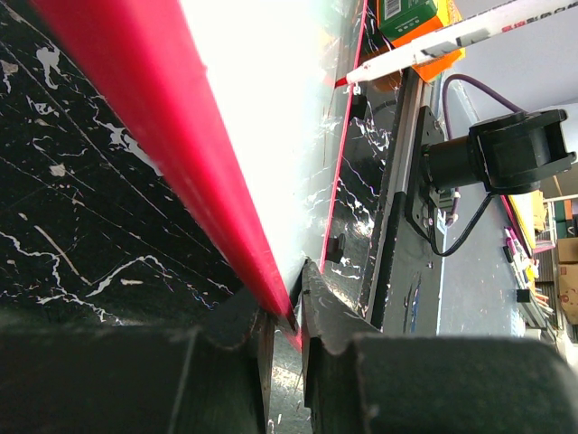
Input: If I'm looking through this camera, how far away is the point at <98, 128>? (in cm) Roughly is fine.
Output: approx. 18 centimetres
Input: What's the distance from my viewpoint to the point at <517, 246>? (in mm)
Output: approx. 789 millimetres
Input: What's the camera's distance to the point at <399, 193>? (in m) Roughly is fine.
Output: approx. 0.42 metres
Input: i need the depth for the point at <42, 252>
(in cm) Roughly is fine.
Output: approx. 16 centimetres
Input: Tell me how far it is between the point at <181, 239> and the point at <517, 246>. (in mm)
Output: approx. 822 millimetres
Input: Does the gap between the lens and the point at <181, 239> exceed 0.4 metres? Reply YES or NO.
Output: NO
